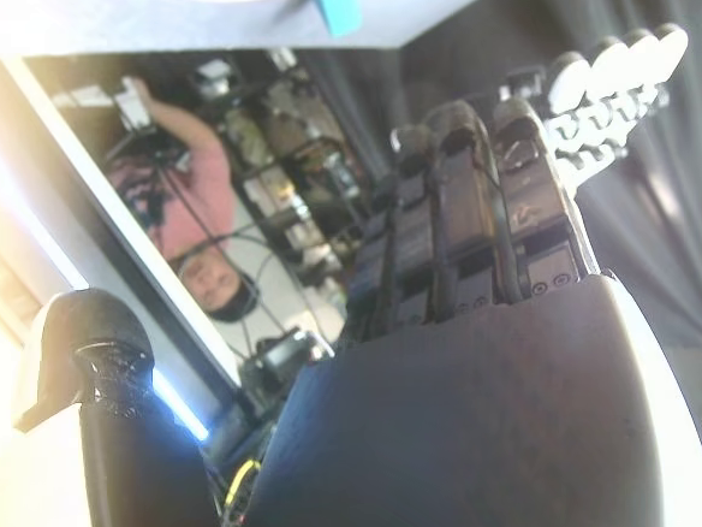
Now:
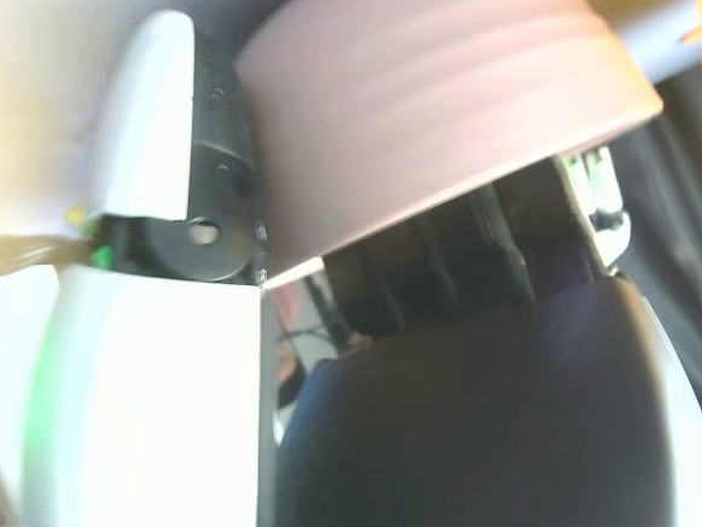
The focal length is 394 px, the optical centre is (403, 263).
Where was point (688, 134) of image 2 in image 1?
out of view
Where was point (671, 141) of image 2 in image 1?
out of view
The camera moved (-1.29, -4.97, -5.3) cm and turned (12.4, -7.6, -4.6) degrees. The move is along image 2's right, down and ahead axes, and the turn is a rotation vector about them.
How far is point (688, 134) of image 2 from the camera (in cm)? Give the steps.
Same point in image 1: out of view, so can't triangulate
Estimated depth: about 71.0 cm
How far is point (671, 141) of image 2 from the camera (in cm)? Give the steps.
Same point in image 1: out of view, so can't triangulate
Estimated depth: about 72.3 cm
